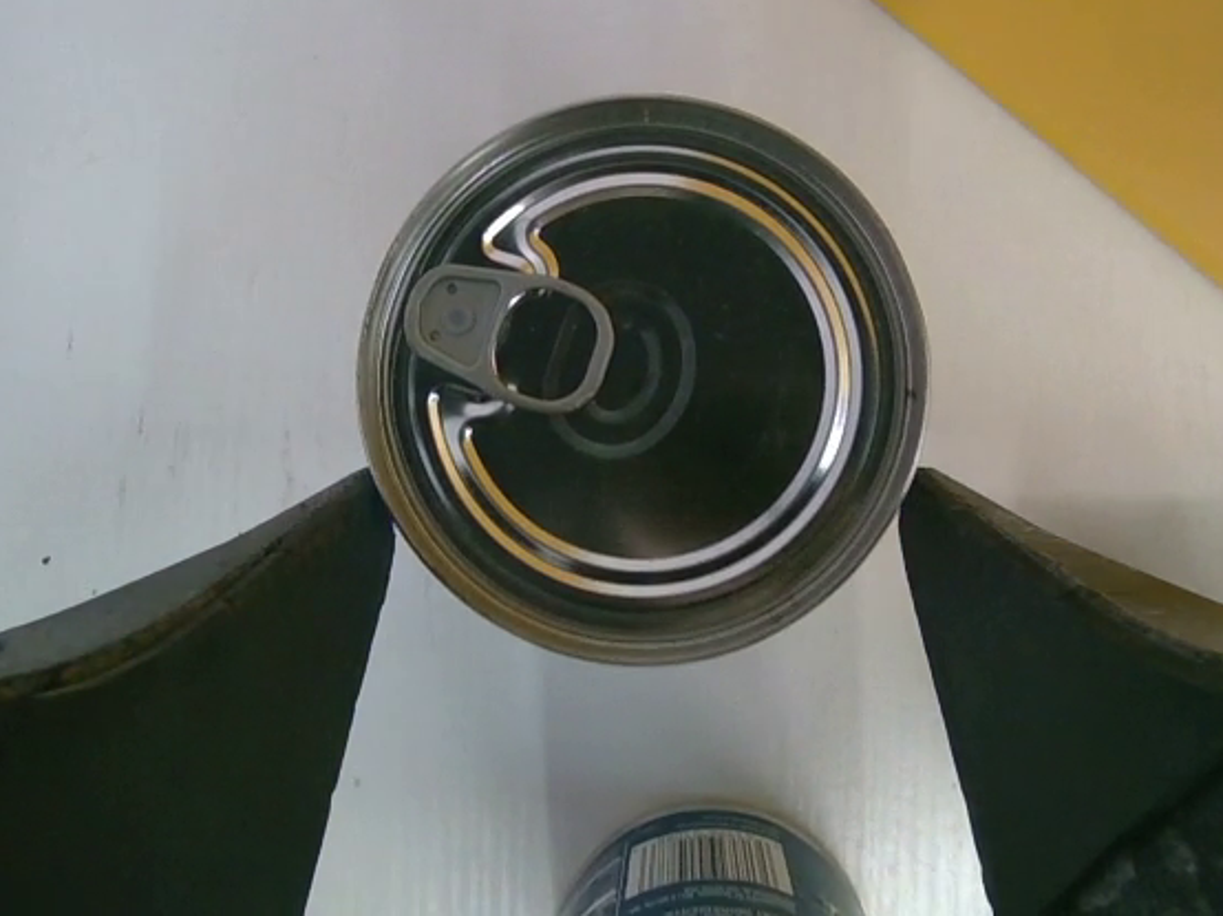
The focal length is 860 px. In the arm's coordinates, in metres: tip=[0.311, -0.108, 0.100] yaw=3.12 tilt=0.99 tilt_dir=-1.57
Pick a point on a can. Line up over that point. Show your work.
Can: pixel (645, 363)
Spot straight below the gripper: (642, 494)
Gap right in the picture ≈ 0.001 m
Gap up in the picture ≈ 0.021 m
Picture right, in the arm's axes = (cos(yaw), sin(yaw)) = (cos(3.12), sin(3.12)) = (-1.000, 0.022)
Picture up, in the arm's axes = (-sin(yaw), cos(yaw)) = (-0.022, -1.000)
Move = gap right × picture right + gap up × picture up = 0.001 × (-1.000, 0.022) + 0.021 × (-0.022, -1.000) = (-0.001, -0.021) m
Target = tip + move = (0.311, -0.108) + (-0.001, -0.021) = (0.310, -0.129) m
Distance to move = √((-0.001)² + (-0.021)²) = 0.021 m
Lined up before the move (within 0.02 m)? 0.021 ≥ 0.02, so no
